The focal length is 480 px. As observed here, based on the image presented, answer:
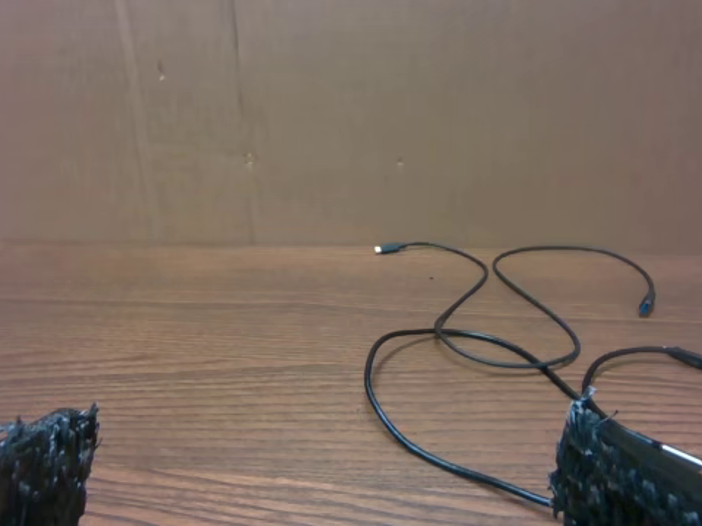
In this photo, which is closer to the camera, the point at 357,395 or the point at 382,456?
the point at 382,456

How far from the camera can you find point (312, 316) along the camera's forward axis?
48.2cm

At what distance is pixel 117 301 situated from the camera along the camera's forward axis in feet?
1.68

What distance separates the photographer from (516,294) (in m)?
0.52

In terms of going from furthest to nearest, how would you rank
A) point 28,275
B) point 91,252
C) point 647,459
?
point 91,252 → point 28,275 → point 647,459

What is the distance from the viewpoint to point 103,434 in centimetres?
33.7

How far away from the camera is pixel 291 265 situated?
59.0 centimetres

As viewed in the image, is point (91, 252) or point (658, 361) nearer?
point (658, 361)

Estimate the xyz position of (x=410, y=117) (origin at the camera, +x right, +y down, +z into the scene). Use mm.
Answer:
(70, -174, 569)

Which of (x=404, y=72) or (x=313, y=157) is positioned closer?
(x=404, y=72)

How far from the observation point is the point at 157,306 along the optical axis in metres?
0.50

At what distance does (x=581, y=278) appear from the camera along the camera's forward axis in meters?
0.55

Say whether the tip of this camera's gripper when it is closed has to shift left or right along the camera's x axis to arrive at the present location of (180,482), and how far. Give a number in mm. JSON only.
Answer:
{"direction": "left", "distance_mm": 106}

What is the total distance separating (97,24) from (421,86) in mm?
393

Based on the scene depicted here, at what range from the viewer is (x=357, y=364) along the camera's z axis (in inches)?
16.13

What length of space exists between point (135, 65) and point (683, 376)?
65.2 centimetres

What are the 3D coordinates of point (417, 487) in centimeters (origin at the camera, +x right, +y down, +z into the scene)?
(4.1, 14.1, 29.8)

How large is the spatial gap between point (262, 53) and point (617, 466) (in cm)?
56.8

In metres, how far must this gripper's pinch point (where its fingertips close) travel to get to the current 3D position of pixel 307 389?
0.30

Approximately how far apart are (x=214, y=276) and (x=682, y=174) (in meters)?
0.57

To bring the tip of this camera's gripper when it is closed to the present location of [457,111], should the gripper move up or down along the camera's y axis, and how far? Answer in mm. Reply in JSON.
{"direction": "up", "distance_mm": 213}

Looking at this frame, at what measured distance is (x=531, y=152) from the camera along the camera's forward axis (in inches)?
22.68

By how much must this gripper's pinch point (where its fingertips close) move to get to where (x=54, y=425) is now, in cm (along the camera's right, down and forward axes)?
(-4.7, -0.6, -1.5)

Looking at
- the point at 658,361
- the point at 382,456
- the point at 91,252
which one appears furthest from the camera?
the point at 91,252

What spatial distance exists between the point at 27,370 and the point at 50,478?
0.41 meters

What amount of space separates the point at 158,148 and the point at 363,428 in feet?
1.50

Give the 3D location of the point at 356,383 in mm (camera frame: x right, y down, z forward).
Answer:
(4, 98, 388)
